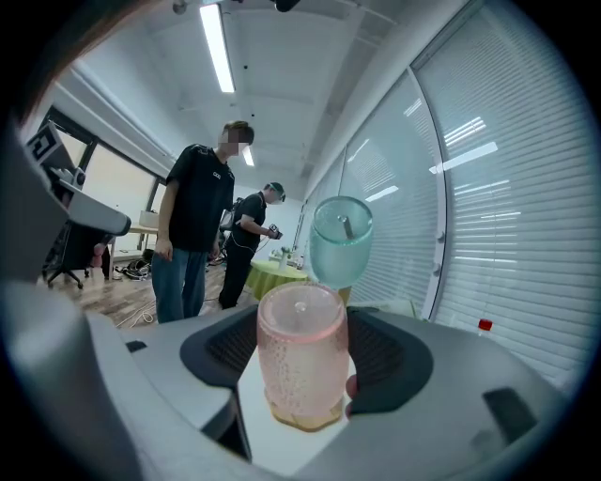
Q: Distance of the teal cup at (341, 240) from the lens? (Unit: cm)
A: 11.6
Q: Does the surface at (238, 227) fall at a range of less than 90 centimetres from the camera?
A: no
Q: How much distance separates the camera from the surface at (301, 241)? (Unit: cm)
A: 307.2
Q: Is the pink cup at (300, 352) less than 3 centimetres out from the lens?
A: no
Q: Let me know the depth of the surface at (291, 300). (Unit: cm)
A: 9.5
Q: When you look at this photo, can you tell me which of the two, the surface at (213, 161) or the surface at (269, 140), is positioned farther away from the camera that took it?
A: surface at (269, 140)
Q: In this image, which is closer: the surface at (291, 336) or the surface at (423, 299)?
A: surface at (291, 336)
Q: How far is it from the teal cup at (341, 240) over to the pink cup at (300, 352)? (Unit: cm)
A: 8.7
